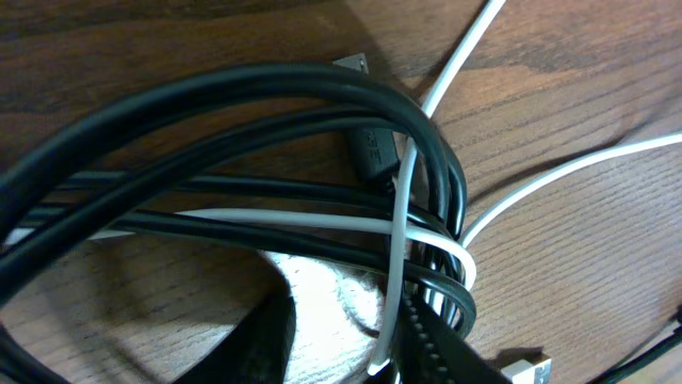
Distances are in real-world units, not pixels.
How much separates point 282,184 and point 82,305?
5.5 centimetres

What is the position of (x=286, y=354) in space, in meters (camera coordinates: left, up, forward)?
(0.015, -0.043, 0.092)

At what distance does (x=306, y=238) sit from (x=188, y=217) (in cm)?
2.5

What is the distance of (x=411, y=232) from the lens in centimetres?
8.1

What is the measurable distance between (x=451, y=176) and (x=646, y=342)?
173 millimetres

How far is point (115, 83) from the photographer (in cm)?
6.5

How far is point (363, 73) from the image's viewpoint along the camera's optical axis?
7.0 cm

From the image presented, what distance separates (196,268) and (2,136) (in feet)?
0.147

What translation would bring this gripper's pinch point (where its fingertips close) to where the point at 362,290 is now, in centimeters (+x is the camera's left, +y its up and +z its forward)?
(-0.7, 0.5, 0.8)

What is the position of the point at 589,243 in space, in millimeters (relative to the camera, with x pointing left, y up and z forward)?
(-92, -19, 127)

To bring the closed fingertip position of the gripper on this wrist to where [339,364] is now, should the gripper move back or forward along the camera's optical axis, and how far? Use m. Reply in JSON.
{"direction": "forward", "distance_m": 0.018}

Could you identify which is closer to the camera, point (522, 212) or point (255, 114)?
point (255, 114)

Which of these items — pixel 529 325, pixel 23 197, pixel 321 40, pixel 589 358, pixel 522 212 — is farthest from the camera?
pixel 589 358

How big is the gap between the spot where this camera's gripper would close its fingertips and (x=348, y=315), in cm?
1.1

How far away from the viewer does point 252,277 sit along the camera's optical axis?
9.0 centimetres

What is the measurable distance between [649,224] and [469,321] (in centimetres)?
9.2

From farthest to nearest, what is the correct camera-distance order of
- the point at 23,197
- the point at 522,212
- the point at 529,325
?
the point at 529,325, the point at 522,212, the point at 23,197

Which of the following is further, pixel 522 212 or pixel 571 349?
pixel 571 349

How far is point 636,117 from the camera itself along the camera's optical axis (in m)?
0.109

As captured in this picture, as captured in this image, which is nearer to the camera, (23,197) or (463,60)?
(23,197)

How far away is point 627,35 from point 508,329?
0.105 m

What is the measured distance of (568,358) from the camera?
0.158 meters

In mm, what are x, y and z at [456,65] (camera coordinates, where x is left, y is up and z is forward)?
(-27, 30, 82)

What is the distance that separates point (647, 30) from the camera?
96mm

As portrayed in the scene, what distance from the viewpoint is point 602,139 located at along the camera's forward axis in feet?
0.354

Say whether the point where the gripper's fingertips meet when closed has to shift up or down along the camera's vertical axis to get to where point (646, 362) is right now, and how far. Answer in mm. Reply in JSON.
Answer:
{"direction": "down", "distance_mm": 52}

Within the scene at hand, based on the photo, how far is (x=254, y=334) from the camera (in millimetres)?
70
